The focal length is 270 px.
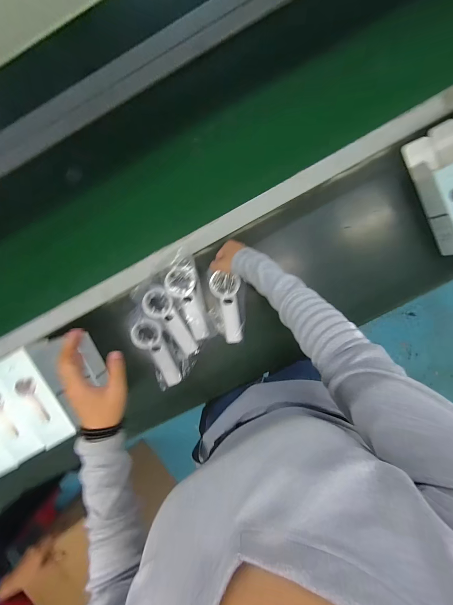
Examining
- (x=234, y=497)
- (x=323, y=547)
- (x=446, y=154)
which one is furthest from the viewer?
(x=446, y=154)

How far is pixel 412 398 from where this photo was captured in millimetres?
233

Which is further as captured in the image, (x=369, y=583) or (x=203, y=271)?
(x=203, y=271)

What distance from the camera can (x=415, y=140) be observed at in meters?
0.542

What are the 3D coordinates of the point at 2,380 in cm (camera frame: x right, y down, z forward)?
(-36.6, 12.8, 43.6)

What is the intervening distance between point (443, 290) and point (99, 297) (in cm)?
147.2

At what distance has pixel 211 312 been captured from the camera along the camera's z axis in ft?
1.923

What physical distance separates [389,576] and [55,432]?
0.482 m

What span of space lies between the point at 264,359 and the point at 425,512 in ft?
1.748

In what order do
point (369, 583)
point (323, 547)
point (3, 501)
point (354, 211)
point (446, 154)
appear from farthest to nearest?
point (3, 501) → point (354, 211) → point (446, 154) → point (323, 547) → point (369, 583)

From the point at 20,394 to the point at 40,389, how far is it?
3.9cm

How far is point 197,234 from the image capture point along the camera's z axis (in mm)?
579

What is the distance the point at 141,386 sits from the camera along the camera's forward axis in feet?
2.173

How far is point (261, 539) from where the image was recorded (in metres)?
0.182

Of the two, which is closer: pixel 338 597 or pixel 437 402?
pixel 338 597

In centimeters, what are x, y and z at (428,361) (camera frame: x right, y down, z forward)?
(96.8, 28.4, 128.1)

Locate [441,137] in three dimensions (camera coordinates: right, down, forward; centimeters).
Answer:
(43.0, -32.9, 53.5)

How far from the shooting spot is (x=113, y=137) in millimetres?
584

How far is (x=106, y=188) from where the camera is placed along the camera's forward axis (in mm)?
623

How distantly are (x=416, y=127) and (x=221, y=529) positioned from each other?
0.714 meters

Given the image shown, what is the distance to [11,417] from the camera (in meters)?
0.446

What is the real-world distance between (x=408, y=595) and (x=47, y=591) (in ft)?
4.146

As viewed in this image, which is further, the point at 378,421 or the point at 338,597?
the point at 378,421
